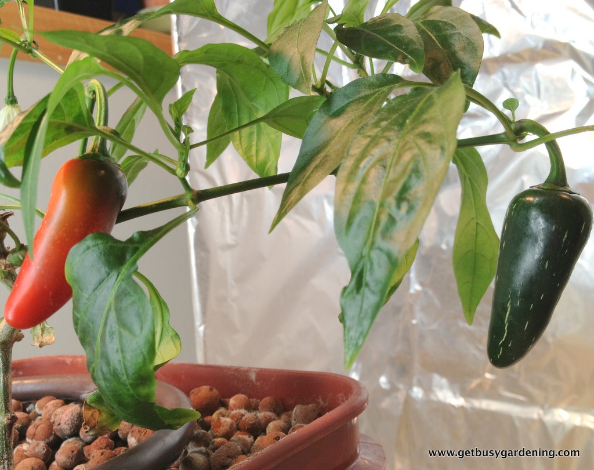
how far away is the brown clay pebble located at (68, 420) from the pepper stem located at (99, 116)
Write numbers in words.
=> thirteen centimetres
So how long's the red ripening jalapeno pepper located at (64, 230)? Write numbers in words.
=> six centimetres
